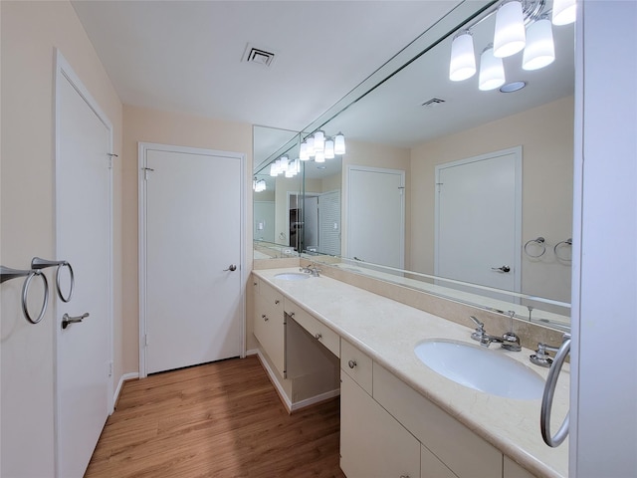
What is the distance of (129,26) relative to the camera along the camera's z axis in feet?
4.73

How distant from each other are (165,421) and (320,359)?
3.82 feet

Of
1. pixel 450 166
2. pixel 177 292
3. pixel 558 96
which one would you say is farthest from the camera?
pixel 177 292

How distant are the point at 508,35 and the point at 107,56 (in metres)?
2.20

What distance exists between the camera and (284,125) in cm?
286

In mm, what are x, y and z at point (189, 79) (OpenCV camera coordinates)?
(-928, -1150, 1939)

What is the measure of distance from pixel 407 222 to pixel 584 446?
1.47 metres

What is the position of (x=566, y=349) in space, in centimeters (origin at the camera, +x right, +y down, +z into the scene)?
(43, 19, 46)

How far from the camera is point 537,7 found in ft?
3.56

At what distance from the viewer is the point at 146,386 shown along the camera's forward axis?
7.59 feet

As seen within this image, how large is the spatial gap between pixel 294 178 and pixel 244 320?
1639mm

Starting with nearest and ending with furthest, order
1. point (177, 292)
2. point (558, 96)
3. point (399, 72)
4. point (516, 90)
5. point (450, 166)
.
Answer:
1. point (558, 96)
2. point (516, 90)
3. point (450, 166)
4. point (399, 72)
5. point (177, 292)

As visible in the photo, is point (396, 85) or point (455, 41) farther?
point (396, 85)

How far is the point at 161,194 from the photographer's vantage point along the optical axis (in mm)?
2459

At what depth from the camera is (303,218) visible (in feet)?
9.91

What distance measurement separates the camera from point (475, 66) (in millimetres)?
1330

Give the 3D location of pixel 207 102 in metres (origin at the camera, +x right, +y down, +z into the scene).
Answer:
(-0.94, -1.16, 2.28)

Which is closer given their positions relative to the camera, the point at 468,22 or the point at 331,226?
the point at 468,22

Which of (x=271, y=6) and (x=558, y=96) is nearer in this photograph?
(x=558, y=96)

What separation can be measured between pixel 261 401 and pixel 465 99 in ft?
8.06

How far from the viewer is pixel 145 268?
2424mm

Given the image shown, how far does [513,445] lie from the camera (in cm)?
59

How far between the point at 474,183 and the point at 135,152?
8.69 ft
